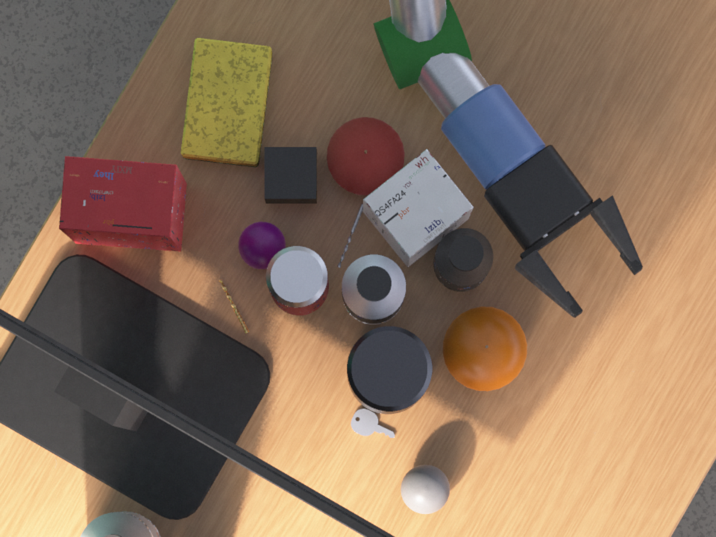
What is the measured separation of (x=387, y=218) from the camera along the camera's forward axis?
2649 millimetres

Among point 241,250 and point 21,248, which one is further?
point 21,248

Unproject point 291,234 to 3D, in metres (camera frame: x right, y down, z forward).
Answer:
(-0.060, -0.031, 2.769)

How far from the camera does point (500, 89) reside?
268.4 cm

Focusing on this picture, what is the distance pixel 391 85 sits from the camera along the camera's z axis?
2779 millimetres

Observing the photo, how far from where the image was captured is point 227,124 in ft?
9.013

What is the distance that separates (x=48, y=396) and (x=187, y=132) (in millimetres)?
268

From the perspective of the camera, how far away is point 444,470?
2754mm

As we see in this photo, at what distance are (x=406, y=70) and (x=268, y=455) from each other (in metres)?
0.369

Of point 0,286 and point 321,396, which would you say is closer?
point 321,396

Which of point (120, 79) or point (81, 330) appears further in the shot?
point (120, 79)

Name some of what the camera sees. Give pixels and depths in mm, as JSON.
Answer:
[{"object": "box", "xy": [417, 208], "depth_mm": 2649}]

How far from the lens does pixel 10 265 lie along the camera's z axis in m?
3.459

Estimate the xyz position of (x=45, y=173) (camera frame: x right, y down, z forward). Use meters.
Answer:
(-0.354, -0.108, 3.466)

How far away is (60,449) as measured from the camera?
2.745 meters

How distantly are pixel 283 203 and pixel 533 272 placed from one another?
252 millimetres

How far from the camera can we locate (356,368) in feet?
8.696

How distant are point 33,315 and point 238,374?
191 mm
